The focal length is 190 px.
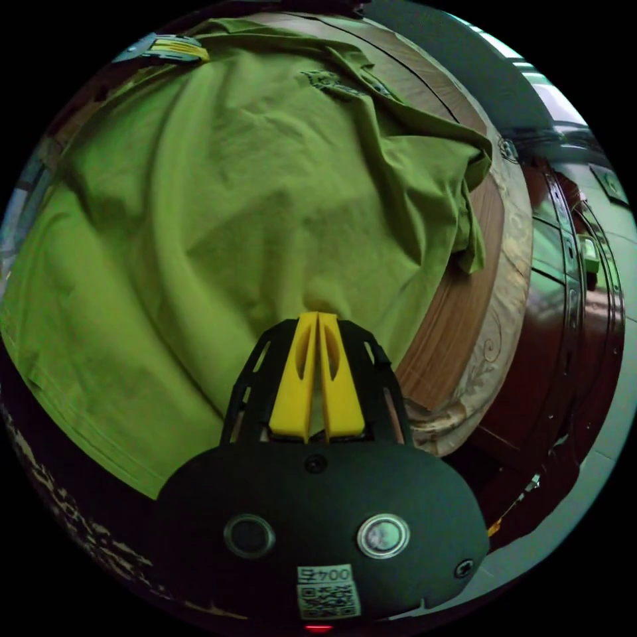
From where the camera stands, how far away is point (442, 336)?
26.2cm

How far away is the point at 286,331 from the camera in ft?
0.34

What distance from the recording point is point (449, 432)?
13.95 inches

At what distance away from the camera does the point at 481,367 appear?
13.22 inches

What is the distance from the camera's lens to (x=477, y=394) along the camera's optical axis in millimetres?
337

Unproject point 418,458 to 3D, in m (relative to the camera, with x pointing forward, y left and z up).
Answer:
(0.043, -0.030, -0.041)

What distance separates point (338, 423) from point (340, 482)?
2.3 centimetres

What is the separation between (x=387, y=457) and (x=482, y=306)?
436mm

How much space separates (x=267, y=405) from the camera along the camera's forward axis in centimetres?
6.7

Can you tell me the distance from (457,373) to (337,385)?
1.183 ft

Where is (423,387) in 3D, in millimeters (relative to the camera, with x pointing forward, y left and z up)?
(263, -168, -101)

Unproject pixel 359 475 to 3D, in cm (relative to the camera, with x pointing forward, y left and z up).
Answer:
(4.1, -1.2, -4.2)

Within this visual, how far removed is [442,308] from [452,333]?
0.06 metres

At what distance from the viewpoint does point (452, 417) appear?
335 millimetres

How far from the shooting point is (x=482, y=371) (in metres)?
0.34

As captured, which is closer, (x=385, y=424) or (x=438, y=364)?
(x=385, y=424)

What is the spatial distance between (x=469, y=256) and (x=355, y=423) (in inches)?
11.78

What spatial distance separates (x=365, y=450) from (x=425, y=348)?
0.25 m

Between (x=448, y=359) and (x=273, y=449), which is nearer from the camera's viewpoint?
(x=273, y=449)

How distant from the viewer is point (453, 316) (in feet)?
0.88

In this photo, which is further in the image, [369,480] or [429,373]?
[429,373]
